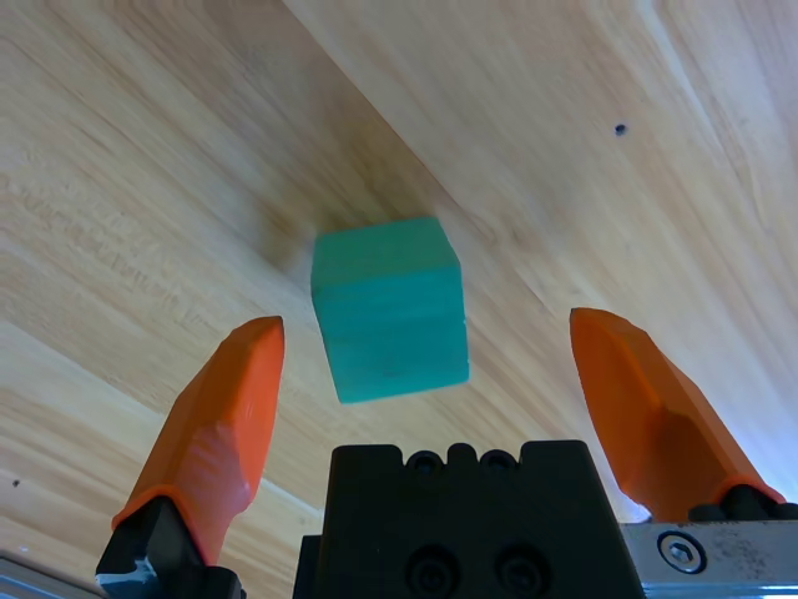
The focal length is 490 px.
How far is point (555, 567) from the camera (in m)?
0.061
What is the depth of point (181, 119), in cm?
14.1
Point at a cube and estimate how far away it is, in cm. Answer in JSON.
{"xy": [389, 308], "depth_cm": 13.2}
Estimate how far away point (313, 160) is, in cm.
15.1
